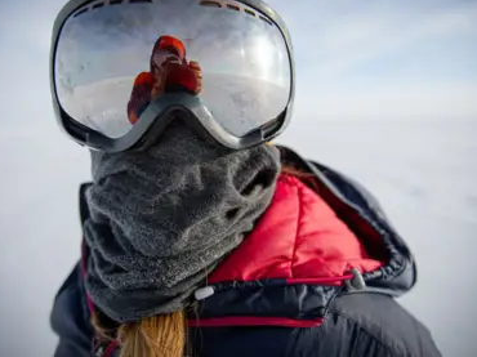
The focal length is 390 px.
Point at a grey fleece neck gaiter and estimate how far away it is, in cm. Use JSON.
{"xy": [169, 219], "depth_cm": 27.3}
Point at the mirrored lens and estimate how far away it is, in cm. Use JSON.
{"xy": [170, 59], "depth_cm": 30.5}
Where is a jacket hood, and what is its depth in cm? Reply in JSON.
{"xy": [307, 255], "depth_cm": 29.8}
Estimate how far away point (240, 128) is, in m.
0.319
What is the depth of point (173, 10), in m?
0.309
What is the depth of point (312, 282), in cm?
27.8
